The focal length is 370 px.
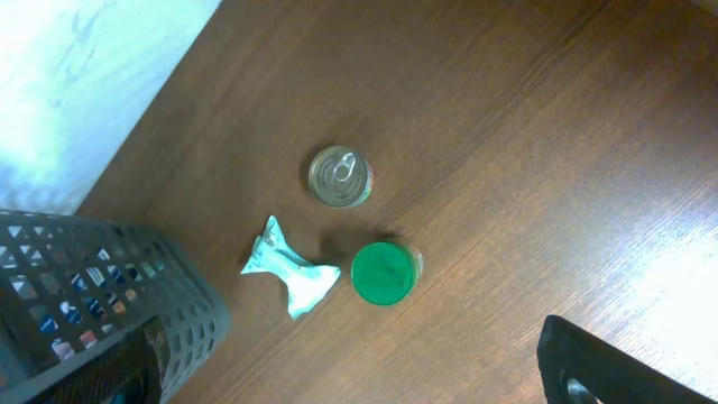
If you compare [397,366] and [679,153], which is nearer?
[679,153]

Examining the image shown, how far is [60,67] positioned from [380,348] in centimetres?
52.1

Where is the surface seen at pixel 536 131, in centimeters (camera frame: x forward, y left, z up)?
(40.9, -20.4, 7.8)

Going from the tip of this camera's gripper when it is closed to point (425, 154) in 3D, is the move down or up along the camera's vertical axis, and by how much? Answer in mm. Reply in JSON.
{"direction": "up", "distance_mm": 92}

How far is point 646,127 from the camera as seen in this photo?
37.7cm

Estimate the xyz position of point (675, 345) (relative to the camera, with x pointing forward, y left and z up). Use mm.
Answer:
(368, -326, -147)

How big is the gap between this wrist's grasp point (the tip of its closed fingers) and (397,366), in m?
0.398

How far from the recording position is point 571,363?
80mm

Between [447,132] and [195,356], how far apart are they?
1.313ft

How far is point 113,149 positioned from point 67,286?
0.309m

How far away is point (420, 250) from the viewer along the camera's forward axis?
44.5cm

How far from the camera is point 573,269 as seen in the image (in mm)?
396

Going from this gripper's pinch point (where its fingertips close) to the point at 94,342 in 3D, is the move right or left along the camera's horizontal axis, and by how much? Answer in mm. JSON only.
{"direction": "left", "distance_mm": 227}

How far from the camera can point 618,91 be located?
0.385 metres

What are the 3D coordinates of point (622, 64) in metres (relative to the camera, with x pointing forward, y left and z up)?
(0.385, -0.285, 0.146)

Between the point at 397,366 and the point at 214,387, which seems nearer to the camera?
the point at 397,366

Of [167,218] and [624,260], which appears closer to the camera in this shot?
[624,260]

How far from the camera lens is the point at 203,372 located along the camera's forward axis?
0.534 metres

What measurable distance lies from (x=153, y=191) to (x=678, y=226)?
677mm

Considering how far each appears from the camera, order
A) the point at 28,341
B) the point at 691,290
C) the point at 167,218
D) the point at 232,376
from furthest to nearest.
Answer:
the point at 167,218 > the point at 232,376 > the point at 691,290 > the point at 28,341

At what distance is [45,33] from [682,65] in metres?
0.680

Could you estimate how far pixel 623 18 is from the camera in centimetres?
38.5

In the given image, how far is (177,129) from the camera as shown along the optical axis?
0.555m

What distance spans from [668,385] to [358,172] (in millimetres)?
384

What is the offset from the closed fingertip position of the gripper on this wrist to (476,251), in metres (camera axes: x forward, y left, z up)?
(0.331, -0.141, -0.025)

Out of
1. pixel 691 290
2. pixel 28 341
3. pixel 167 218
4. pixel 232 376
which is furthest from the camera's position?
pixel 167 218

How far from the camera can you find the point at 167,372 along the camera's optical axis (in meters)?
0.377
